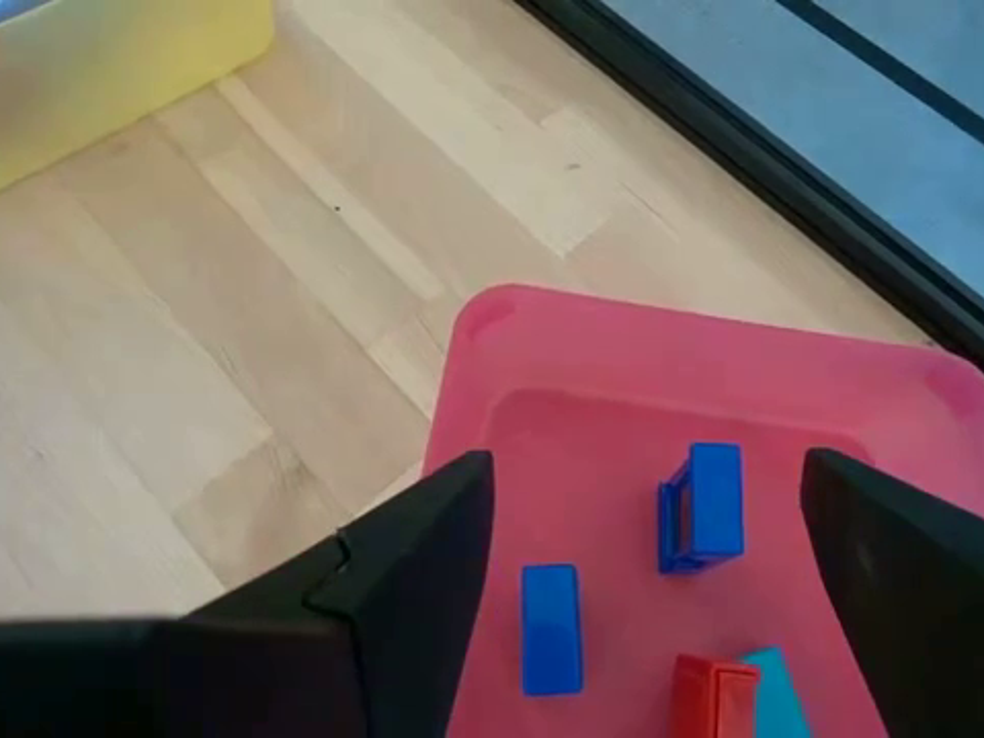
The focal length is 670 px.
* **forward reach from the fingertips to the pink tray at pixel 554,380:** 0.17 meters
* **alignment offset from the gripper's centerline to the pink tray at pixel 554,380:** left: 0.03 meters; down: 0.05 meters
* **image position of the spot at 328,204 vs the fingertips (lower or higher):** higher
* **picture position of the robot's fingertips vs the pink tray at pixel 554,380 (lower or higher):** lower
